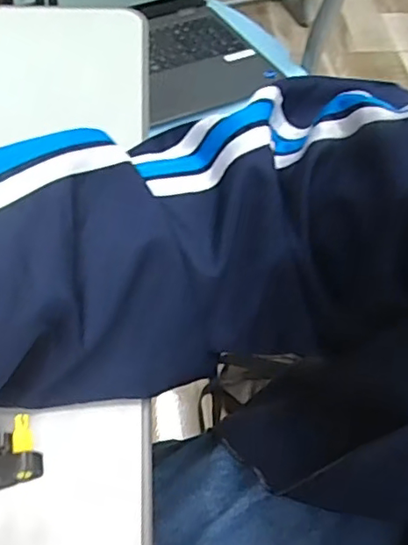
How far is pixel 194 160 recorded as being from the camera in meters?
0.28

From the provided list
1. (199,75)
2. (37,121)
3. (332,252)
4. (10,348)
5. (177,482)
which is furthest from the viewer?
(199,75)

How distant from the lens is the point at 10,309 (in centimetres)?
21.9

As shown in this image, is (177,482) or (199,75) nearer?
(177,482)

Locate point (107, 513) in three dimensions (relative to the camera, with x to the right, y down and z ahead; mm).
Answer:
(-45, 110, 259)

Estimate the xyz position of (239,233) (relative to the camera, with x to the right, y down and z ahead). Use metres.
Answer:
(0.015, -0.018, 0.273)

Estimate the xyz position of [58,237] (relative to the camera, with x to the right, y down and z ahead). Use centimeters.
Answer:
(-6.2, -1.5, 23.1)

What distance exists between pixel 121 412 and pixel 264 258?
10.2cm

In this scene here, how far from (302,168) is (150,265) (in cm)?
9.5

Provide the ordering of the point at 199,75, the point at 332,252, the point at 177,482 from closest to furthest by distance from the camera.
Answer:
the point at 332,252
the point at 177,482
the point at 199,75

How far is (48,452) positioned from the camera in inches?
10.44

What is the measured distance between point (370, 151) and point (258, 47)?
2.239 ft

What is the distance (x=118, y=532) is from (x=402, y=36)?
1.57 metres

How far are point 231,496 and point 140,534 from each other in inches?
5.82

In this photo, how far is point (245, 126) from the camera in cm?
26.8

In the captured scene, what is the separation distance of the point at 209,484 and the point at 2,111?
357 millimetres

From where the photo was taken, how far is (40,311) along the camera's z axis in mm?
227

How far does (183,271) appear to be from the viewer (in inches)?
10.18

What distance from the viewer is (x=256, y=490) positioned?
381 mm

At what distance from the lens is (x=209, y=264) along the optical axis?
0.27 meters

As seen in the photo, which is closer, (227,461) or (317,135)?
(317,135)

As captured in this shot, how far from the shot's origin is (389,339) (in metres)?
0.28
